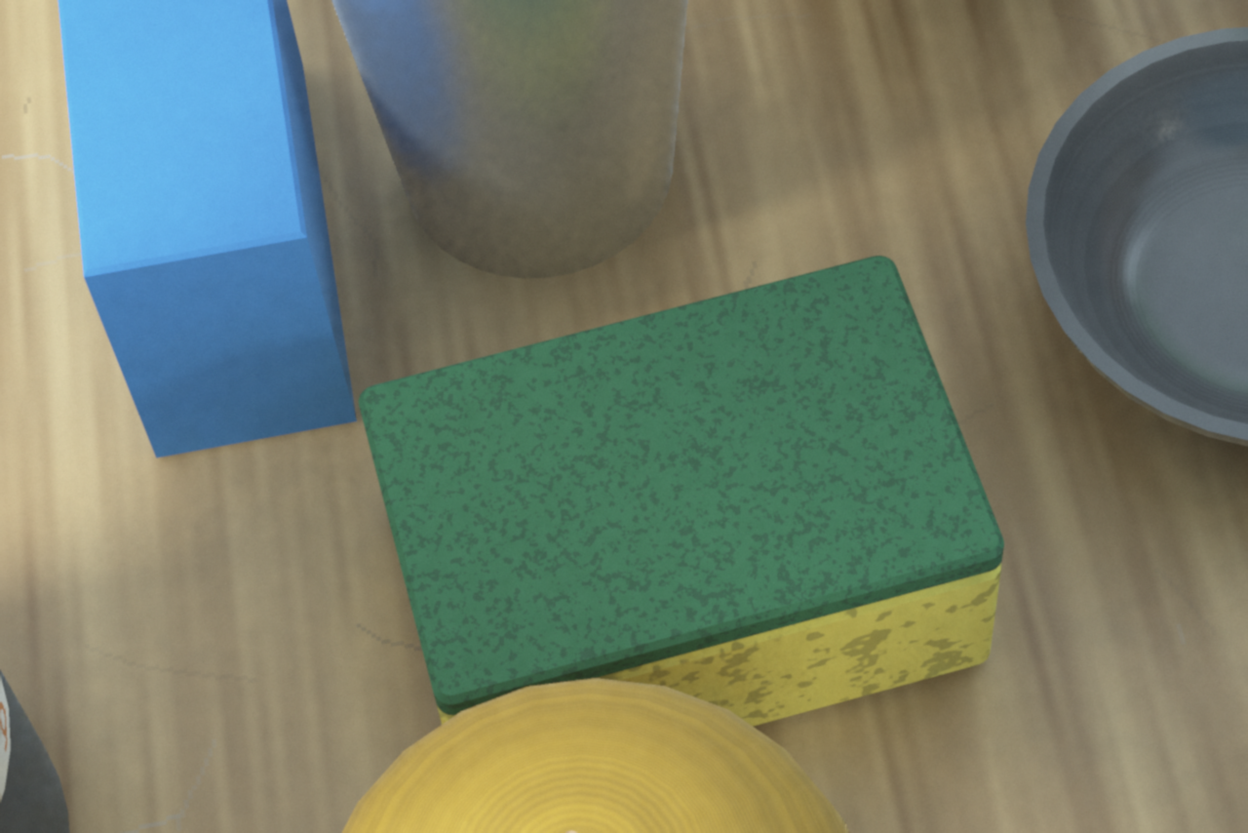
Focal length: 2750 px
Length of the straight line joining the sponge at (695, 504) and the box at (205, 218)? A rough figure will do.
0.09 meters
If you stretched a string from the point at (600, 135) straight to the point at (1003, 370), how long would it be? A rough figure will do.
0.08 meters
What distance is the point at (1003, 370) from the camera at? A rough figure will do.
0.48 meters
